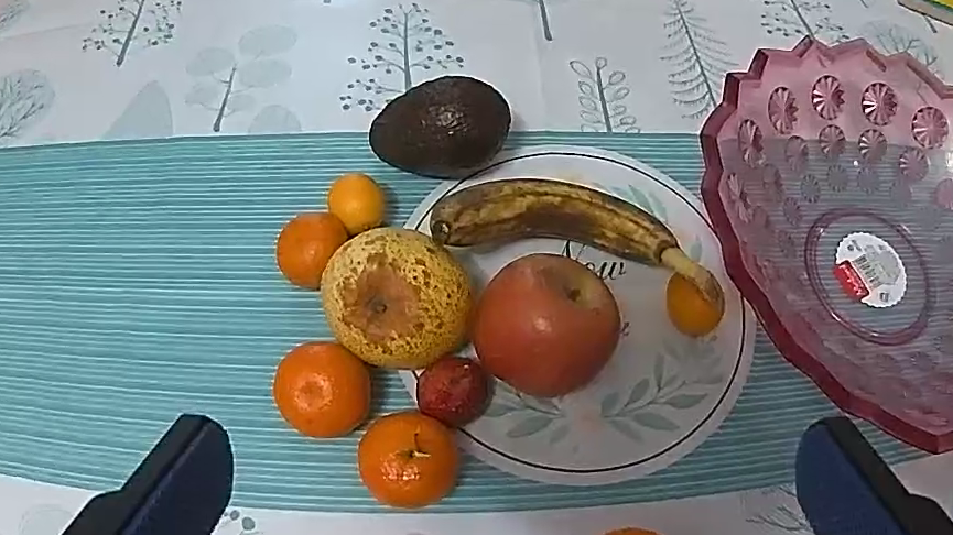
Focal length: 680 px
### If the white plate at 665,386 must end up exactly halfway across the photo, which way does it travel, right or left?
left

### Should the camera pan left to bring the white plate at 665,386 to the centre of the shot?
no

